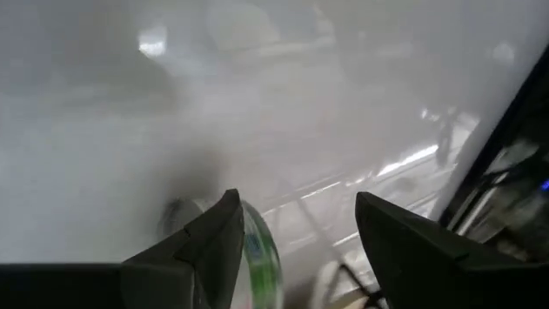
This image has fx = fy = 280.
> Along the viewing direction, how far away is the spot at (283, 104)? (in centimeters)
16.3 centimeters
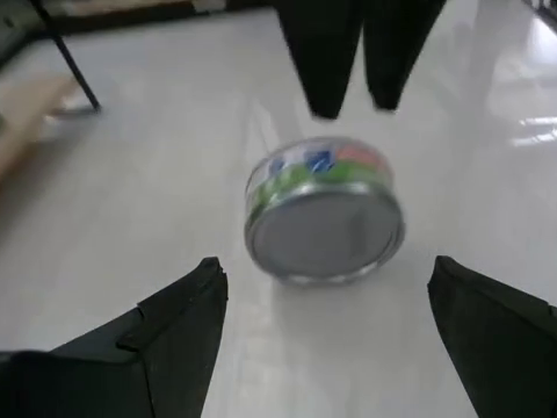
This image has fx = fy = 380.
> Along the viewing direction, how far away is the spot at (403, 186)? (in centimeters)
28.5 centimeters
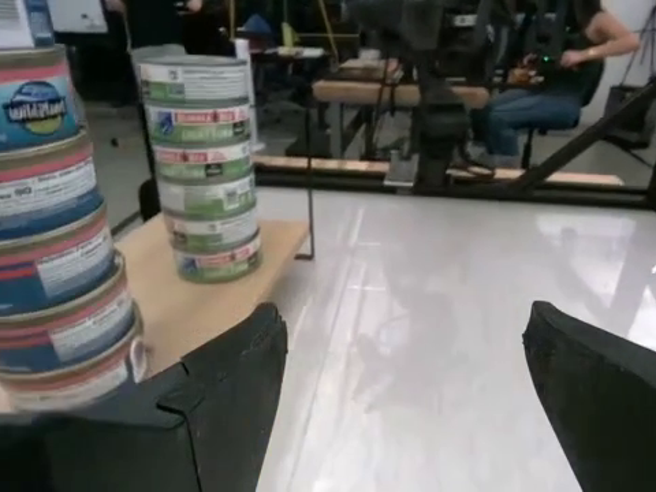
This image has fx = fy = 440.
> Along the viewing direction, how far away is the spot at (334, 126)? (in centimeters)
212.4 centimeters
